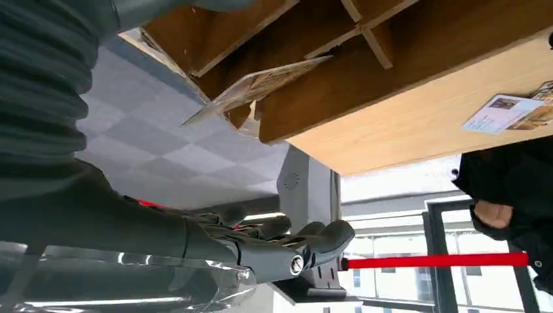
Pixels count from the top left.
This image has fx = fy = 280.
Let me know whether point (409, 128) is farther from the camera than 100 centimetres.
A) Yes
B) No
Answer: B
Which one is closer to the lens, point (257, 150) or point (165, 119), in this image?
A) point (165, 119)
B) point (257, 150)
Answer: A
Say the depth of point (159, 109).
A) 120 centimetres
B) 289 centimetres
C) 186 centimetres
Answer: C
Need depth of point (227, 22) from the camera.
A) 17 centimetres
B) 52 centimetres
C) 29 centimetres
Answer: A
